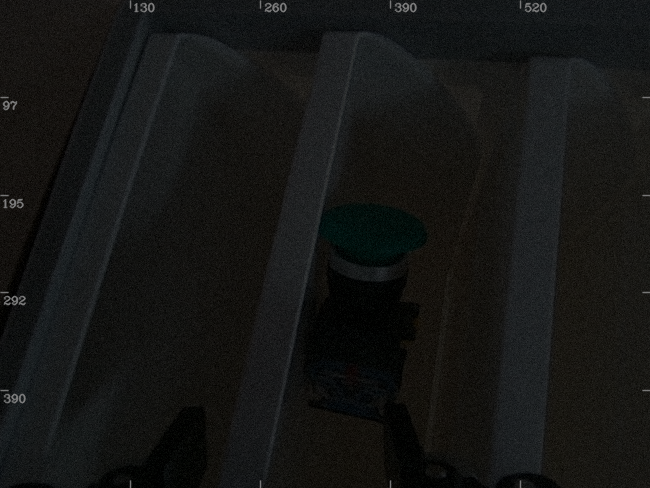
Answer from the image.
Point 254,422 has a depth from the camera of 12.4 centimetres.
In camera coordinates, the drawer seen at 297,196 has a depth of 14.2 centimetres.
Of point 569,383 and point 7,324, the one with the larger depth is point 569,383.
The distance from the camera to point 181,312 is 19.4 centimetres.
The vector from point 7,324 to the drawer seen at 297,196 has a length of 9.4 centimetres.
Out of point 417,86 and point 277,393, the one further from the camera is point 417,86.
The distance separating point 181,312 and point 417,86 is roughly 12.7 centimetres.
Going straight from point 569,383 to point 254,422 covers 17.2 centimetres.
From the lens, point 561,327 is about 24.0 centimetres away.
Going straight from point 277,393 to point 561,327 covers 17.6 centimetres.
